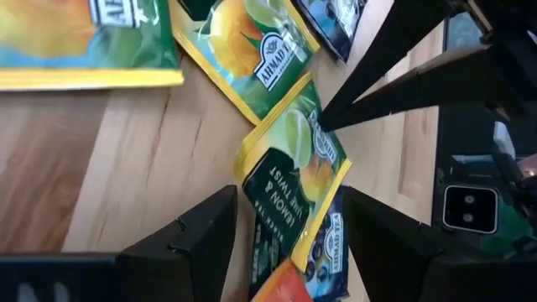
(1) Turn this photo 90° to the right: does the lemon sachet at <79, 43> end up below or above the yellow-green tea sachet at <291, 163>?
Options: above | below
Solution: above
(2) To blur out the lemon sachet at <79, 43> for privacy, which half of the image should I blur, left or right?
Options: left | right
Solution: left
